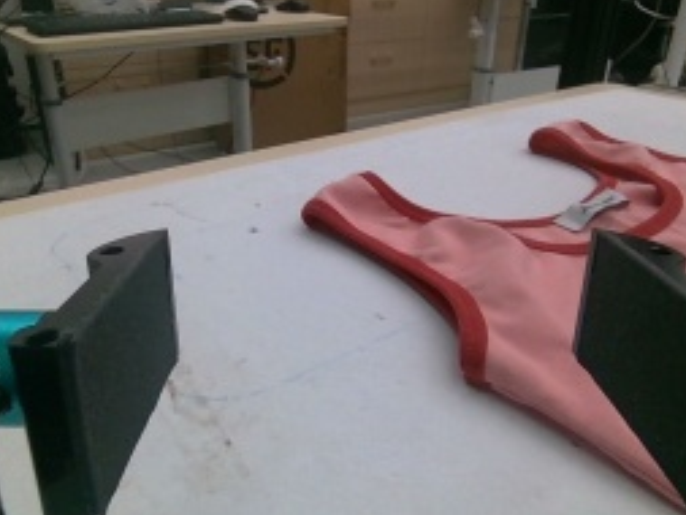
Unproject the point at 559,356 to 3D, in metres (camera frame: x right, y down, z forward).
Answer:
(0.076, 0.035, 0.209)

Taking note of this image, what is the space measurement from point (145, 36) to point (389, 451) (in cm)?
123.0

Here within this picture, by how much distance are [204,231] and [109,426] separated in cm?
23.9

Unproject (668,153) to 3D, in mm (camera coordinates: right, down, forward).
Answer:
(224, -72, 412)

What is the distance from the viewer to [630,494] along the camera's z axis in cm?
16.6

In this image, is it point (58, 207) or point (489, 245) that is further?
point (58, 207)

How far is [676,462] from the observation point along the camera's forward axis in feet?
0.270

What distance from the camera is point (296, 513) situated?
0.157m

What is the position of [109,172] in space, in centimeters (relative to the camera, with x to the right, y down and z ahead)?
(-84.3, -30.9, 210.2)

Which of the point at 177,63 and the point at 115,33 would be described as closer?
the point at 115,33

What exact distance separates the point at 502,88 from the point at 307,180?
7.158ft

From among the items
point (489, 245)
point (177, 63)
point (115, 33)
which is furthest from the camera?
point (177, 63)

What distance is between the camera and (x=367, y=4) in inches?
94.06

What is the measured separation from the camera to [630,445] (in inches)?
6.88

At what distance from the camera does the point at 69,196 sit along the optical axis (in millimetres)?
350

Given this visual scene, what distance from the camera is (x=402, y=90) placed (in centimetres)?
266.7

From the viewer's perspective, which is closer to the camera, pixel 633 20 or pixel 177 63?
pixel 177 63

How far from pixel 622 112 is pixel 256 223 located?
16.17 inches

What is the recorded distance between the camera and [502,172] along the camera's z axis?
1.327ft

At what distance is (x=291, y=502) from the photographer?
0.160m

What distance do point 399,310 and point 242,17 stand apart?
133.0cm

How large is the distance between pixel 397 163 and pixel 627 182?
14.8 centimetres

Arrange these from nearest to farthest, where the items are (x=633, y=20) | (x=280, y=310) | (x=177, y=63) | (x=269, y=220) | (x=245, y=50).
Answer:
(x=280, y=310) < (x=269, y=220) < (x=245, y=50) < (x=177, y=63) < (x=633, y=20)
